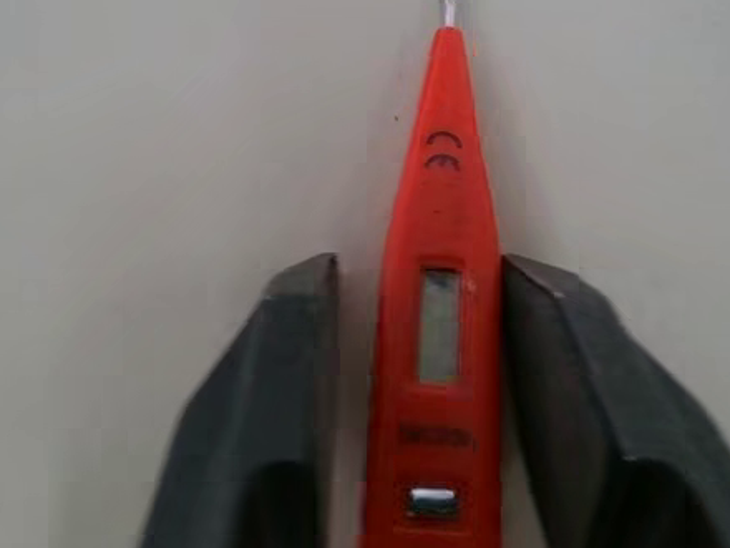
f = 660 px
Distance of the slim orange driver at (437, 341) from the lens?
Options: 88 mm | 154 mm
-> 88 mm
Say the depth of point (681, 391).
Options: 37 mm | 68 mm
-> 68 mm
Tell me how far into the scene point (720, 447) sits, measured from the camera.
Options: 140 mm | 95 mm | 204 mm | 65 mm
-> 65 mm
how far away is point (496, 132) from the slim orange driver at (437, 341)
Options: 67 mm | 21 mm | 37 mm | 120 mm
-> 37 mm
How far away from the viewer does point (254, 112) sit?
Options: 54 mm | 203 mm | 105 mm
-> 105 mm
